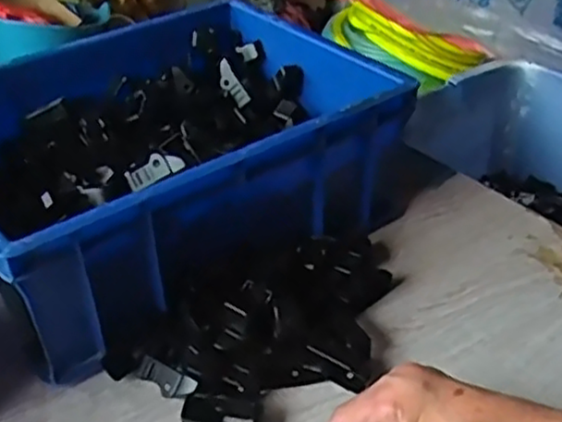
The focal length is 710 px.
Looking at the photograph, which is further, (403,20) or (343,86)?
(403,20)

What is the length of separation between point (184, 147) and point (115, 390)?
0.662 feet

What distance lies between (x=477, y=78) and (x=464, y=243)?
491mm

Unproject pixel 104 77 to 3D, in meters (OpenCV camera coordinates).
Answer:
(-0.164, -0.124, 0.659)

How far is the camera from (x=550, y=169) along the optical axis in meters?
1.019

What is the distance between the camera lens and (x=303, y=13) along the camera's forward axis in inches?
104.40

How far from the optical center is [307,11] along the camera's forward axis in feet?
8.680

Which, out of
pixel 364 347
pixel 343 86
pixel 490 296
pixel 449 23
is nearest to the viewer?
pixel 364 347

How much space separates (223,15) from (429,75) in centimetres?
143.2

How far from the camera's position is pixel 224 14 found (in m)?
0.701

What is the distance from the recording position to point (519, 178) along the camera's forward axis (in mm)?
1059

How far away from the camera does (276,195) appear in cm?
51.3

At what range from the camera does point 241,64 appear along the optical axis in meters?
0.689

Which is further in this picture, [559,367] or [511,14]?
[511,14]

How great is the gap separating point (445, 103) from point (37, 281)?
68.2cm

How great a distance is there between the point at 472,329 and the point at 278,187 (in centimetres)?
17.4

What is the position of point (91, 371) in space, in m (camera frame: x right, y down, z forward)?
(-0.131, 0.110, 0.477)

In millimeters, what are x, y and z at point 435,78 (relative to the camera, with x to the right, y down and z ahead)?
(434, -372, 2027)

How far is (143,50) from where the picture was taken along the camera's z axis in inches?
26.11

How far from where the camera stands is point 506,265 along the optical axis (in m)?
0.568

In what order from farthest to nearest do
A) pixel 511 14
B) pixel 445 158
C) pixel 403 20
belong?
pixel 403 20 > pixel 511 14 > pixel 445 158

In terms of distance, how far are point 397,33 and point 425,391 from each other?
5.705 ft

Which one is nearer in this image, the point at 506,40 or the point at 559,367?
the point at 559,367
